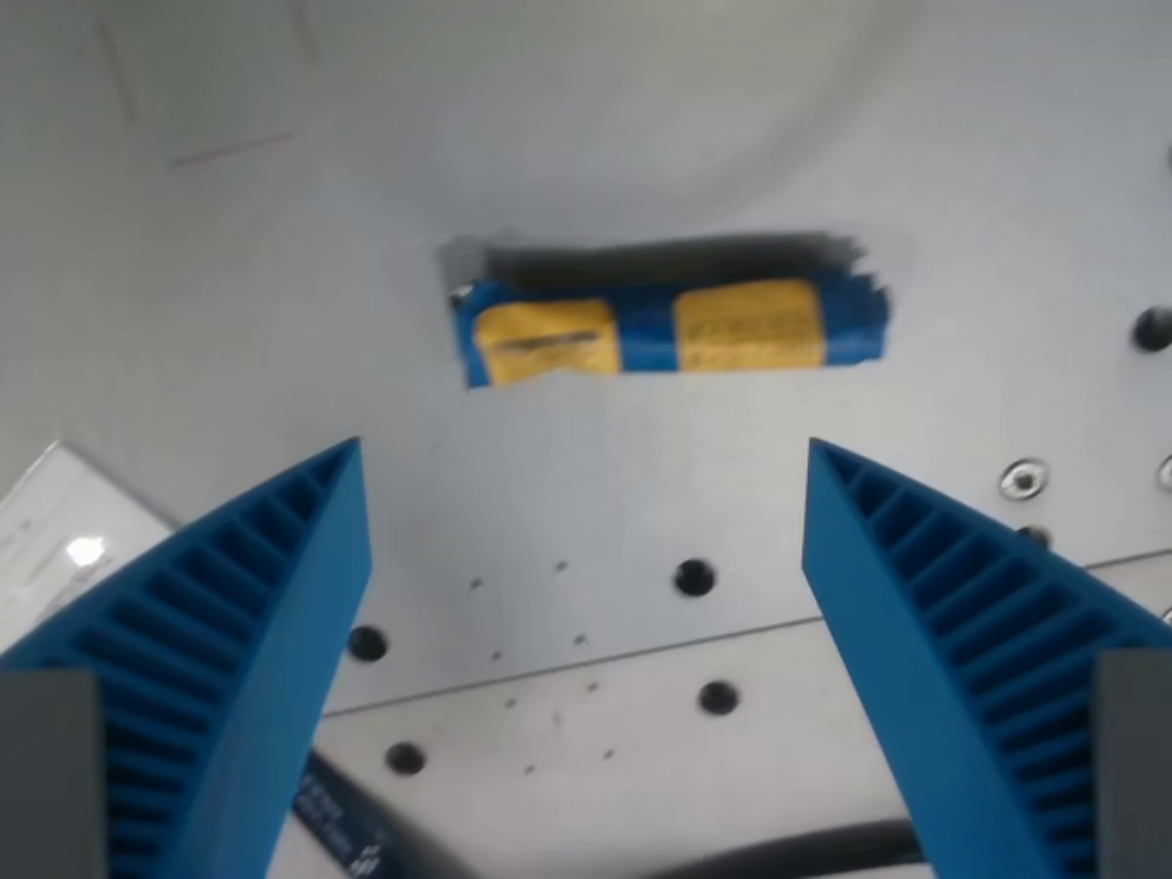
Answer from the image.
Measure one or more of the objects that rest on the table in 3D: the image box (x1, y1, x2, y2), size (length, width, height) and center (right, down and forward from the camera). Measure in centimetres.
blue and yellow tube: [456, 271, 890, 386], [14.7, 3.3, 3.8], [2.9, -4.3, 39.7] cm

